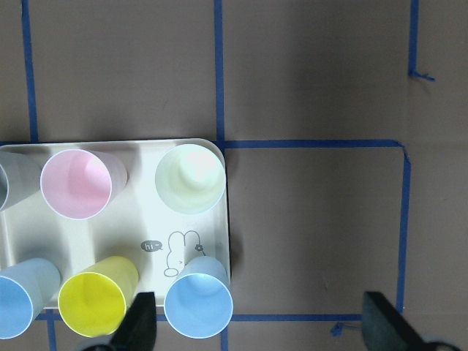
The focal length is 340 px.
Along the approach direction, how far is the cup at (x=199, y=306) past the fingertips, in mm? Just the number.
255
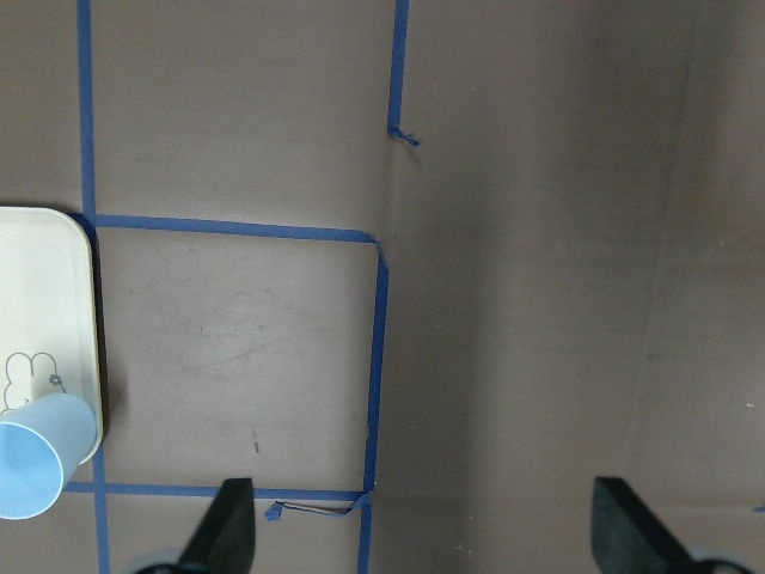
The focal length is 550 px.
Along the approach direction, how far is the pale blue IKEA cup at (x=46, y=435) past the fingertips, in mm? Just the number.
227
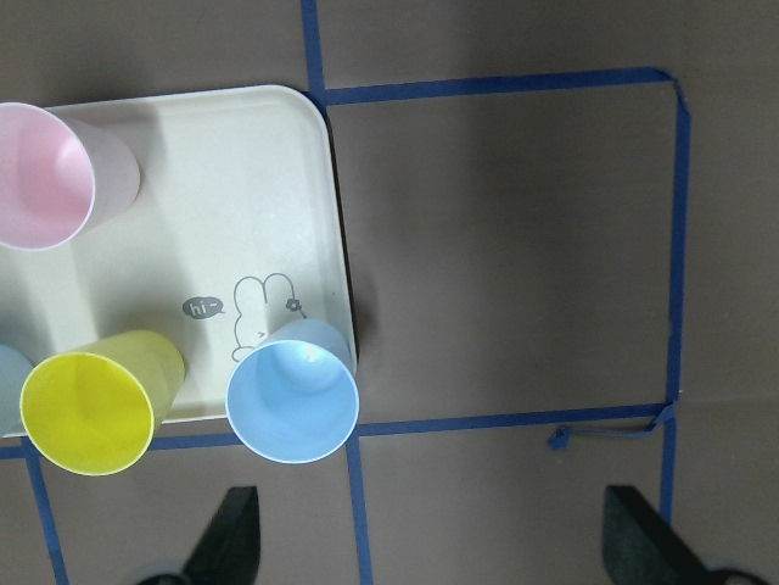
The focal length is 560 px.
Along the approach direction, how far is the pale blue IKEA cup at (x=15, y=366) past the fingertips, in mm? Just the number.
219
